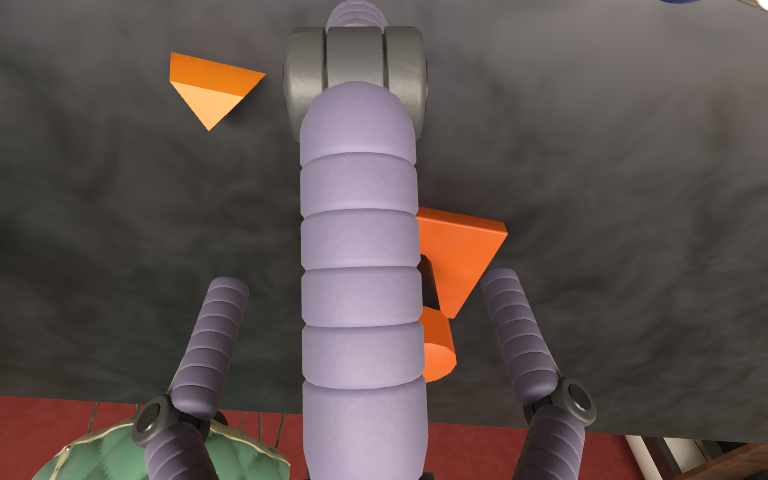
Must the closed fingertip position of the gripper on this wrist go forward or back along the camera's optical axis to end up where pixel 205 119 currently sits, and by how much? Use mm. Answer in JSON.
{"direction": "forward", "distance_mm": 85}

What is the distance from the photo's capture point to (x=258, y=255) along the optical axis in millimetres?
325

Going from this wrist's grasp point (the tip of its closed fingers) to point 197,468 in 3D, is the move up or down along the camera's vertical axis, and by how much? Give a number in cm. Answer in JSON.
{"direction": "down", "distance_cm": 6.1}

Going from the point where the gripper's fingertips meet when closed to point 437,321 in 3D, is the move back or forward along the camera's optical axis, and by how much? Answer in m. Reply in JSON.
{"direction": "forward", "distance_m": 0.130}

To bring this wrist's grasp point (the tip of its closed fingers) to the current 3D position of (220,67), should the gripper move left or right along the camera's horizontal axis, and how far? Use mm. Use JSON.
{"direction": "left", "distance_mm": 83}

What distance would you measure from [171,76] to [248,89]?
0.037 meters

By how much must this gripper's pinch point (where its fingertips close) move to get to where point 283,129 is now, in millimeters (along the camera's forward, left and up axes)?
(119, 56, 63)

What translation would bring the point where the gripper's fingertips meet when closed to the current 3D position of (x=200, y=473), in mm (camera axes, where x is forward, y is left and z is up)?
(-37, 37, -61)

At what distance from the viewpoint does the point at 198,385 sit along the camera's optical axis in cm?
11.5

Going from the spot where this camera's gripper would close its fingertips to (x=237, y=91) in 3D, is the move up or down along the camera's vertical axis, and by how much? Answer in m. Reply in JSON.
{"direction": "up", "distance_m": 0.072}

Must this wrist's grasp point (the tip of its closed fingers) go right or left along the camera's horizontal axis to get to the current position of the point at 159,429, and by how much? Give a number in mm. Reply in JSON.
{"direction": "left", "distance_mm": 53}

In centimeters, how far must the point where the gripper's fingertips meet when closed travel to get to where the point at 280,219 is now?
18.3

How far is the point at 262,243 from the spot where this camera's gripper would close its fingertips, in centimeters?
20.4

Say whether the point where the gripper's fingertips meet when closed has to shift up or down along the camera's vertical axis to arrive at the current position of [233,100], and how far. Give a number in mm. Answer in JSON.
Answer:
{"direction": "up", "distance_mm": 67}

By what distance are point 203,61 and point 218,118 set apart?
3.3 cm

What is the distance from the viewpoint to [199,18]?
0.207 m

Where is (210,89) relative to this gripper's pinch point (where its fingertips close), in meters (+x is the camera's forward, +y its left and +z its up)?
(0.074, 0.083, 0.071)

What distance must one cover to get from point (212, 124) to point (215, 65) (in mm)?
33

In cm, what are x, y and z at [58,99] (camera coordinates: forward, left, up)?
(23.2, 18.7, 8.1)

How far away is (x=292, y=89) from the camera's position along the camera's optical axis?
0.044 metres
